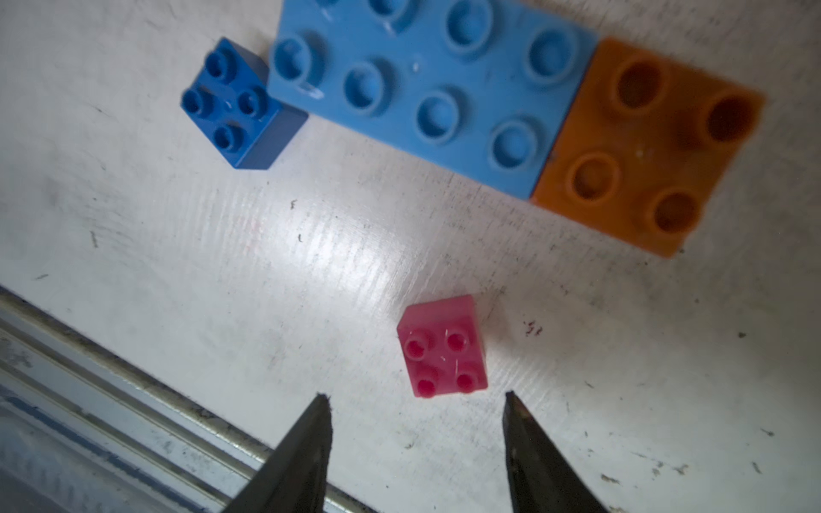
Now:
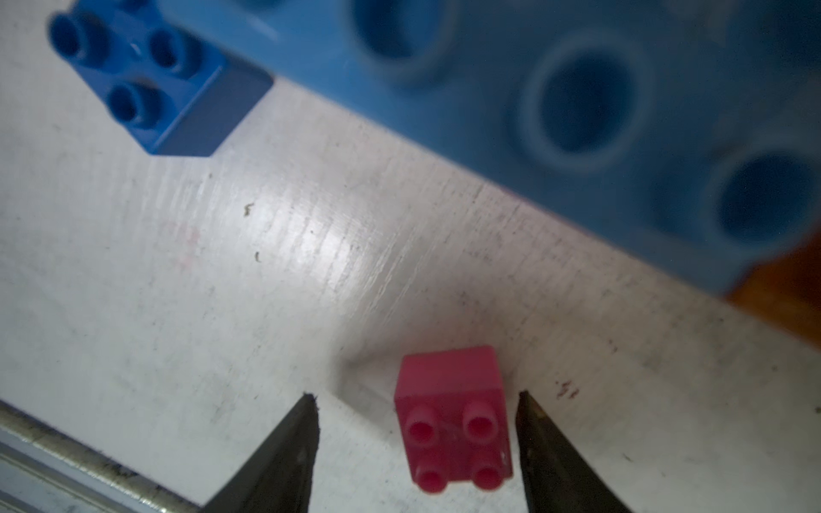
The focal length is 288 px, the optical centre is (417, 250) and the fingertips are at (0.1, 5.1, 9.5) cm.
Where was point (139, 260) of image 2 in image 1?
[219, 246]
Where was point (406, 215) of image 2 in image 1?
[401, 200]
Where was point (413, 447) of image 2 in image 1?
[411, 361]
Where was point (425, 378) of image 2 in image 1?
[420, 315]
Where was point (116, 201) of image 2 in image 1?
[205, 205]
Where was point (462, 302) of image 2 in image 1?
[446, 261]
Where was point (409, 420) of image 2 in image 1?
[407, 341]
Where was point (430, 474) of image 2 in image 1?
[424, 382]
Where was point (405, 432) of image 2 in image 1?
[404, 350]
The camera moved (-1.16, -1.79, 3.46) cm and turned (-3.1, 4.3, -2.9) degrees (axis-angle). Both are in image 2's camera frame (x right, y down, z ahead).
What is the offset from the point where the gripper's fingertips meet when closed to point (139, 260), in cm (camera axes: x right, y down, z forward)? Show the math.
In image 1: (219, 246)
Lens distortion: small
Without the rotation = (219, 246) rotated by (3.1, -4.3, 2.9) degrees = (186, 219)
Parallax in x = 186 - 139 = 47 px
Pixels from centre = 186 - 417 = -231 px
Depth = (focal length * move right - pixels from centre * move ahead) / parallax = (288 * (-1.16) - (-231) * 3.46) / 47 = (-334.08 - (-799.26)) / 47 = 465.18 / 47 = 9.9 cm
Right of the camera = (x - centre x) * depth / focal length = (139 - 417) * 9.9 / 288 = -9.6 cm
Down from the camera = (y - centre y) * depth / focal length = (260 - 250) * 9.9 / 288 = 0.3 cm
Offset = (right, down, depth) - fingertips = (-9.6, 0.3, 9.9) - (0.1, 5.1, 9.5) = (-9.7, -4.8, 0.4) cm
Between the fingers? no
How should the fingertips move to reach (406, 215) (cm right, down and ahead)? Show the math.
In image 1: (401, 200)
Lens distortion: small
Without the rotation = (401, 200) rotated by (3.1, -4.3, 2.9) degrees = (382, 182)
Parallax in y = 182 - 215 = -33 px
Pixels from centre = 182 - 250 = -68 px
Depth = (focal length * move down - pixels from centre * move ahead) / parallax = (288 * (-1.79) - (-68) * 3.46) / (-33) = (-515.52 - (-235.28)) / (-33) = -280.24 / (-33) = 8.5 cm
Right of the camera = (x - centre x) * depth / focal length = (406 - 417) * 8.5 / 288 = -0.3 cm
Down from the camera = (y - centre y) * depth / focal length = (215 - 250) * 8.5 / 288 = -1.0 cm
Offset = (right, down, depth) - fingertips = (-0.3, -1.0, 8.5) - (0.1, 5.1, 9.5) = (-0.4, -6.1, -1.0) cm
Between the fingers? no
